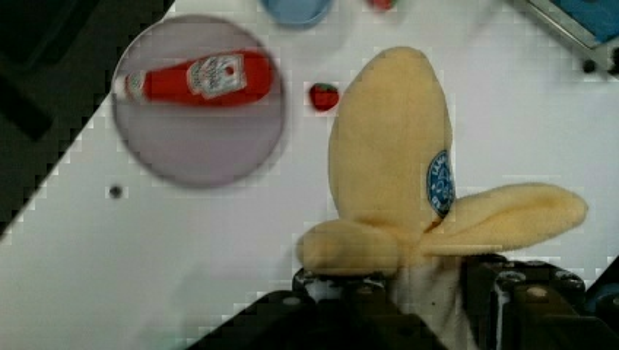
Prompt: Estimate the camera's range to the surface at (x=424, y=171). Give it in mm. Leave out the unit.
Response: 153

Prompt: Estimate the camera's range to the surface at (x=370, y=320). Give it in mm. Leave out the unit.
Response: 88

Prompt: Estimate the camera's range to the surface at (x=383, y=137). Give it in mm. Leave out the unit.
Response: 157

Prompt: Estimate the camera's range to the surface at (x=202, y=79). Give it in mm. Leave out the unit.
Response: 611

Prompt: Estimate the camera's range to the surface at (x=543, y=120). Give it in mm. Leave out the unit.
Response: 678

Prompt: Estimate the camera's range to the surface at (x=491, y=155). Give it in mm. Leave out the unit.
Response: 672

